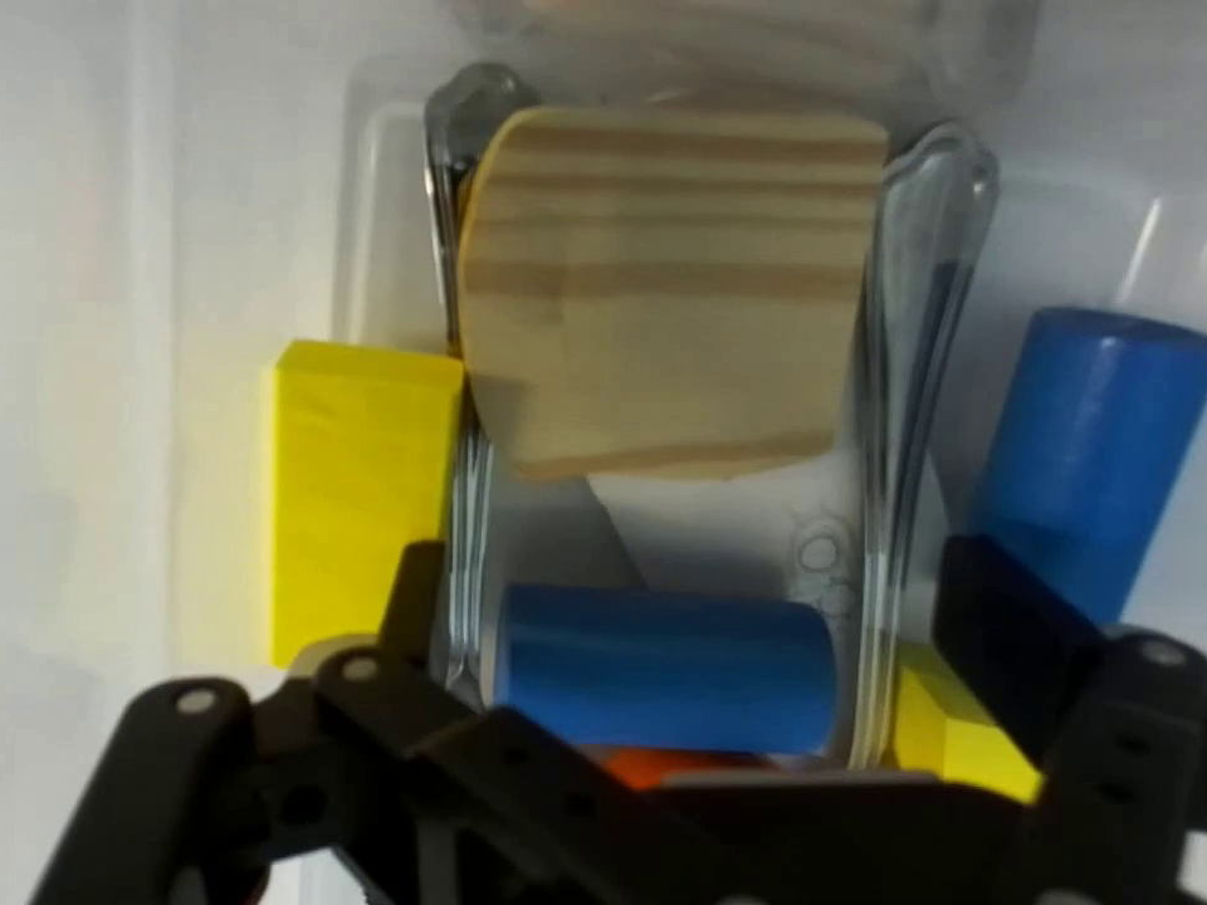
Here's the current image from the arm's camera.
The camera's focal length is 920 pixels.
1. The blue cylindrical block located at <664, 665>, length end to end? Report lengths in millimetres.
Around 61 mm
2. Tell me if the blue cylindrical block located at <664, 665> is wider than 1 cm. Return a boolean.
True
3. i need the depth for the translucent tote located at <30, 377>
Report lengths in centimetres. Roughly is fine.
Around 17 cm
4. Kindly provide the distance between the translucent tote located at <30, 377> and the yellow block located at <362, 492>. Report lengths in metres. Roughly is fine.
Around 0.07 m
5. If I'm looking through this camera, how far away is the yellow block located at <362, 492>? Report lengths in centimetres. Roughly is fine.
Around 15 cm
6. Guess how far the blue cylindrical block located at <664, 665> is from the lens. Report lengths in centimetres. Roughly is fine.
Around 17 cm
